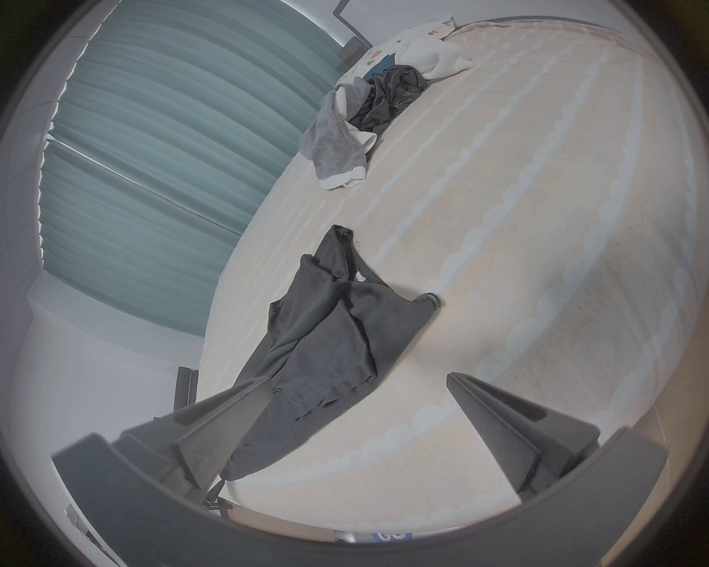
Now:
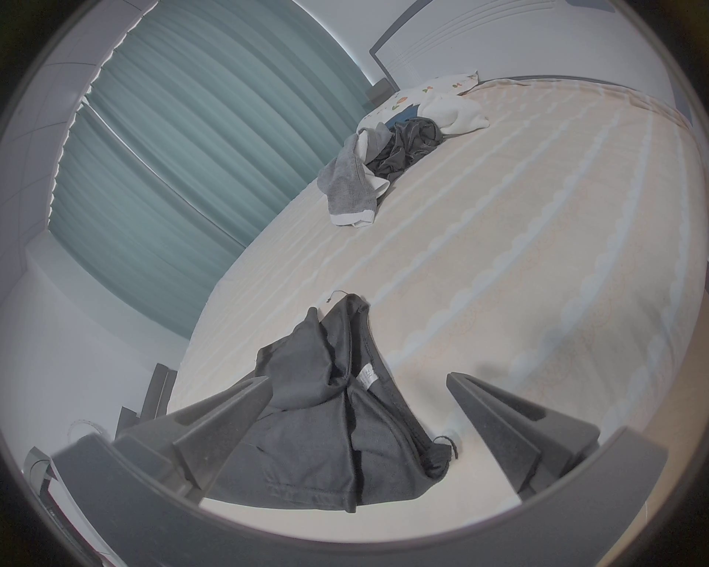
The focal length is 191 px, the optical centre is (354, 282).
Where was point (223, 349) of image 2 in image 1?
[237, 338]
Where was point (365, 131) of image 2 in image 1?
[341, 87]
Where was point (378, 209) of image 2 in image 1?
[369, 164]
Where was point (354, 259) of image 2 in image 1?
[351, 219]
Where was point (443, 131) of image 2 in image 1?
[426, 76]
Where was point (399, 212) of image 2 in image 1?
[392, 163]
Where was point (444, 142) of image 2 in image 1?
[428, 88]
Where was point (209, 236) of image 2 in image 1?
[203, 231]
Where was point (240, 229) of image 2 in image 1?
[235, 219]
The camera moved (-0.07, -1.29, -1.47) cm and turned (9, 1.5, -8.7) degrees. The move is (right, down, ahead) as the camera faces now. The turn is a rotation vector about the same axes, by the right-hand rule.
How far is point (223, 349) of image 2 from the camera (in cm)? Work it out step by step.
In image 1: (237, 338)
Lens distortion: too large to triangulate
Depth by eye ≈ 46.4 cm
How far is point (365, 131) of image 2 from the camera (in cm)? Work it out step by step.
In image 1: (341, 87)
Lens distortion: too large to triangulate
Depth by eye ≈ 34.7 cm
